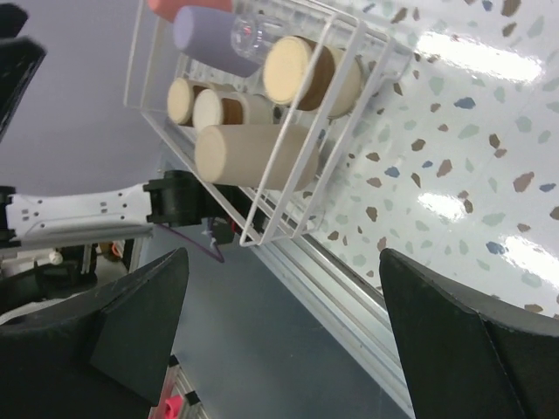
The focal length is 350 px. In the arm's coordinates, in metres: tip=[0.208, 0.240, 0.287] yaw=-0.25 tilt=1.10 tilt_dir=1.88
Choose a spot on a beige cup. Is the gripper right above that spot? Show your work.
Beige cup: at (231, 153)
Where the gripper would land: (483, 228)
Offset right in the picture ≈ -0.180 m
Offset up in the picture ≈ 0.075 m
Picture right, in the arm's axes = (cos(yaw), sin(yaw)) = (cos(-0.25), sin(-0.25)) = (0.969, -0.247)
Picture up, in the arm's axes = (-sin(yaw), cos(yaw)) = (0.247, 0.969)
Move = offset right · picture right + offset up · picture up = -0.180 · (0.969, -0.247) + 0.075 · (0.247, 0.969) = (-0.156, 0.117) m
Target = tip + move = (0.208, 0.240) + (-0.156, 0.117) = (0.052, 0.357) m
Length of the move = √((-0.156)² + 0.117²) = 0.195 m
Lined up (within 0.02 m)? 0.195 ≥ 0.02, so no
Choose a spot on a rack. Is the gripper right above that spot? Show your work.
Rack: at (373, 48)
Where the gripper would land: (483, 228)
Offset right in the picture ≈ -0.117 m
Offset up in the picture ≈ 0.209 m
Picture right, in the arm's axes = (cos(yaw), sin(yaw)) = (cos(-0.25), sin(-0.25)) = (0.969, -0.247)
Picture up, in the arm's axes = (-sin(yaw), cos(yaw)) = (0.247, 0.969)
Move = offset right · picture right + offset up · picture up = -0.117 · (0.969, -0.247) + 0.209 · (0.247, 0.969) = (-0.062, 0.231) m
Target = tip + move = (0.208, 0.240) + (-0.062, 0.231) = (0.146, 0.471) m
Length of the move = √((-0.062)² + 0.231²) = 0.239 m
Lined up (within 0.02 m)? 0.239 ≥ 0.02, so no
